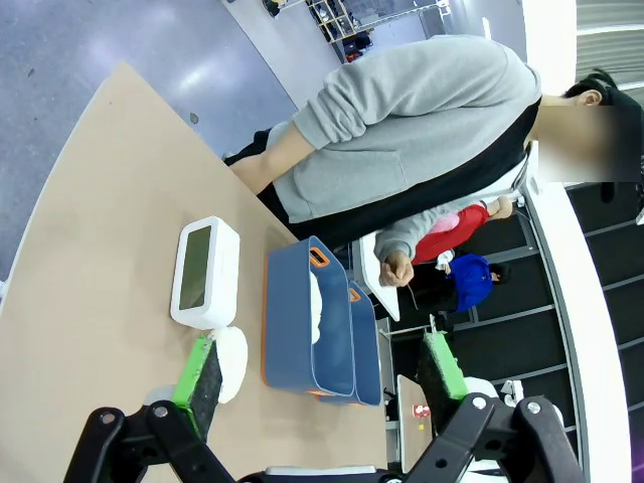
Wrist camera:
**How much further from the lens than the lone plush toy at (228, 363) is the surface at (608, 237), in feet?**
11.2 ft.

**How much further from the lens than the surface at (96, 270) is the surface at (465, 109), in feet?**
1.0 ft.

**How much further from the lens than the surface at (251, 207) is the surface at (608, 210), in feet?**
10.9 ft.

